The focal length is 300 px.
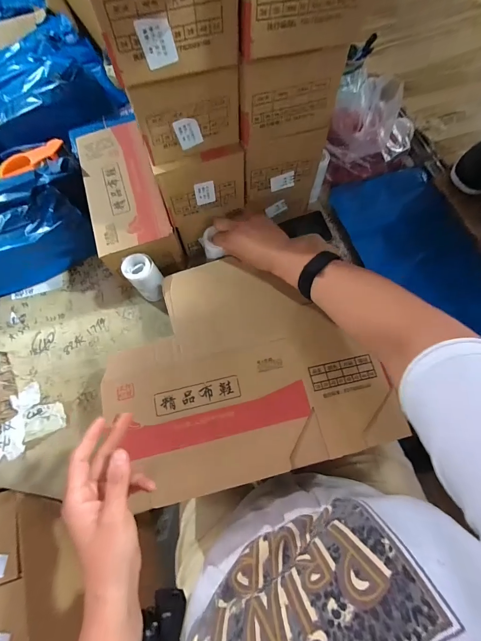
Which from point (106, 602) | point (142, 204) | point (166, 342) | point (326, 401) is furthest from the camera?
point (142, 204)

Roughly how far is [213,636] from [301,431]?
23.3 centimetres

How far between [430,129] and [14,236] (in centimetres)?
92.8

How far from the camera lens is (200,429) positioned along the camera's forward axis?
0.435 m

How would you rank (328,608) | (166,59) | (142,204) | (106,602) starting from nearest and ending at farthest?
(328,608) < (106,602) < (166,59) < (142,204)

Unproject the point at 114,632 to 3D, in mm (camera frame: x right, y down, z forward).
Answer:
(-109, 271, 260)

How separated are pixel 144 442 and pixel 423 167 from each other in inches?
32.38

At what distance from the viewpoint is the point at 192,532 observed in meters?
0.526

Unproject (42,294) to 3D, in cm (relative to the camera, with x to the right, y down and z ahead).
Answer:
(-40.3, -5.2, 60.9)

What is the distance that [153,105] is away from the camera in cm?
35.0

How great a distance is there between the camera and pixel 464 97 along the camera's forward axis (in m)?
0.782

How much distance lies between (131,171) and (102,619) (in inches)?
24.74

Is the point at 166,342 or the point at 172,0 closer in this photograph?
the point at 172,0

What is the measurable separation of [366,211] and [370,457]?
52.3 centimetres

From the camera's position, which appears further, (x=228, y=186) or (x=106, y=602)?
(x=228, y=186)

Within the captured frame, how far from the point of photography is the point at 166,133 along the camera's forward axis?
38.6cm

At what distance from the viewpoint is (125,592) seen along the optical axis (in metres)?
0.272

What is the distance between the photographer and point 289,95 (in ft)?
1.246

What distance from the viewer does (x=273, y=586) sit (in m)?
0.269

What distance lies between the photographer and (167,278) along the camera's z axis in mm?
518

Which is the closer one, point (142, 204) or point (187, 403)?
point (187, 403)

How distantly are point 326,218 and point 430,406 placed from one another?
20.00 inches

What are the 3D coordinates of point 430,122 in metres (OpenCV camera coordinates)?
(0.457, -0.477, 0.723)
